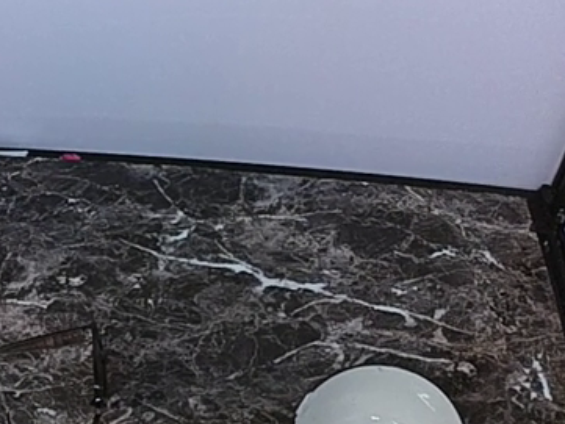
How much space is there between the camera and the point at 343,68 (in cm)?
52.2

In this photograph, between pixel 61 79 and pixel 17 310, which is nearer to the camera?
pixel 17 310

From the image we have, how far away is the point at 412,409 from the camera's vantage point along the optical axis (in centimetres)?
33.1

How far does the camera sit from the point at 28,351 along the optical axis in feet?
1.31

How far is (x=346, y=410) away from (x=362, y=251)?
0.20 m

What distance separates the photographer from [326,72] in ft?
1.73

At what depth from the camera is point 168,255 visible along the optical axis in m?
0.49

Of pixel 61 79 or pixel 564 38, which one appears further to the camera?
pixel 61 79

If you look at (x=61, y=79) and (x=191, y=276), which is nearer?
(x=191, y=276)

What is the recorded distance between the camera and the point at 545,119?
1.786 ft

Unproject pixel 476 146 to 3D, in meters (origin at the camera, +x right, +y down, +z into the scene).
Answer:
(0.219, -0.072, 0.575)

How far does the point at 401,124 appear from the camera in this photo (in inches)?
22.19

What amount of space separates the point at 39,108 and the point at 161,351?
1.109ft

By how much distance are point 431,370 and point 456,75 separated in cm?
28.7

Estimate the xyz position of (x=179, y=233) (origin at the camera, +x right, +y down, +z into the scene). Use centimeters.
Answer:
(-9.9, 2.1, 50.8)

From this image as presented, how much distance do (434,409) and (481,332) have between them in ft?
0.45

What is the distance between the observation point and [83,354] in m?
0.41

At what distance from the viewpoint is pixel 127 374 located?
0.40 metres

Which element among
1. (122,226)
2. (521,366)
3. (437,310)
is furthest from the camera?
(122,226)

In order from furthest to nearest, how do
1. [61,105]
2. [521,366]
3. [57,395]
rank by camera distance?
1. [61,105]
2. [521,366]
3. [57,395]

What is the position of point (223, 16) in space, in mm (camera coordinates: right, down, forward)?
(-53, -187, 489)

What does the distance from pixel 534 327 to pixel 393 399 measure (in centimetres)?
19.6

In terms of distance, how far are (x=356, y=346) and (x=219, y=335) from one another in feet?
0.37
